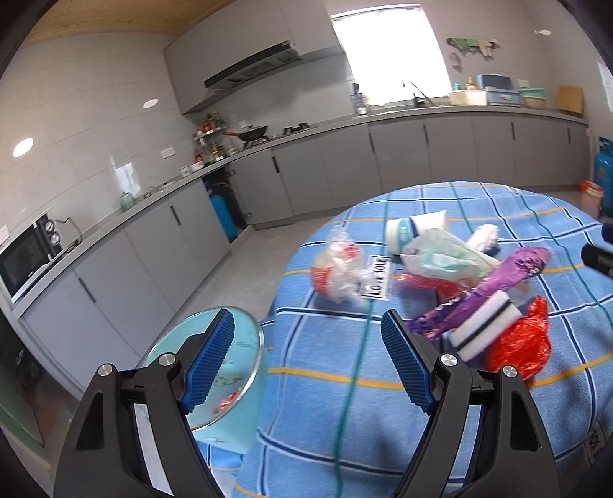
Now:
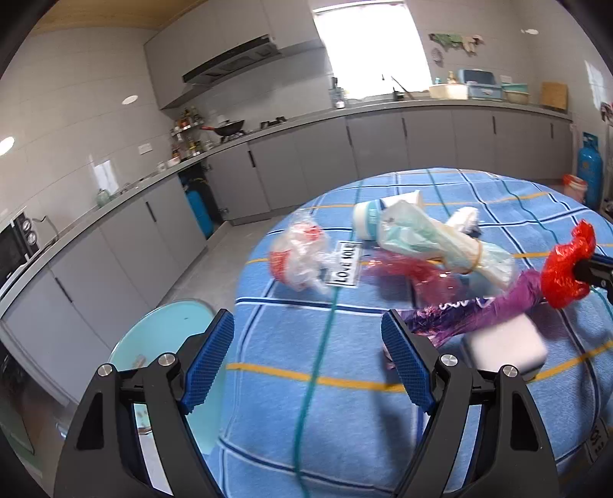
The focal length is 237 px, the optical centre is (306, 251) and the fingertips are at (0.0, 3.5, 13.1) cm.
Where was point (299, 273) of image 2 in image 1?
[340, 288]
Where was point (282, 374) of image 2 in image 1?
[326, 377]
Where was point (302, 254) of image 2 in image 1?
[343, 271]
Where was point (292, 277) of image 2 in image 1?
[334, 291]
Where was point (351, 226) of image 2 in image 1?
[382, 240]
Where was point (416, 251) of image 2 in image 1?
[443, 269]
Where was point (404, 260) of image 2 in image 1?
[432, 276]
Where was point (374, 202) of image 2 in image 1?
[405, 220]
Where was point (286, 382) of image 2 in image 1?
[329, 384]
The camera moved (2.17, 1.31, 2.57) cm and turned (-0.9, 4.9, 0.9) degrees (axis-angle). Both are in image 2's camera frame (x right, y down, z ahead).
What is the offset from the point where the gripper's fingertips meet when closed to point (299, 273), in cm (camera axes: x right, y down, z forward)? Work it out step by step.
In image 1: (340, 288)
Lens distortion: small
Corrected for the turn = (340, 288) rotated by (0.9, -4.9, -0.9) degrees = (320, 284)
Shift in x = 320 - 299 = 21 px
Pixels from centre = 320 - 306 = 14 px
Depth = (focal length · move right - pixels from centre · move ahead) / shift = (237 · 2.17 - 14 · 2.57) / 21 = (514.29 - 35.98) / 21 = 478.31 / 21 = 22.8 cm
Right of the camera = (x - centre x) · depth / focal length = (299 - 306) · 22.8 / 237 = -0.7 cm
Down from the camera = (y - centre y) · depth / focal length = (273 - 251) · 22.8 / 237 = 2.1 cm
From the fingertips = (right, down, depth) - fingertips = (-0.7, 2.1, 22.8) - (0.0, 3.5, 13.1) = (-0.7, -1.4, 9.7) cm
Would closing now pinch that exact spot? no
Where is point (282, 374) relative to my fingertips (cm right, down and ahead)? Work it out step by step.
In image 1: (326, 377)
Lens distortion: too large to triangulate
Depth ≈ 16.8 cm
Right of the camera ≈ -1.9 cm
Down from the camera ≈ 9.7 cm
From the fingertips = (right, down, depth) - fingertips = (-1.9, 9.7, 16.8) - (0.0, 3.5, 13.1) = (-1.9, 6.2, 3.7) cm
Would closing now pinch that exact spot? no
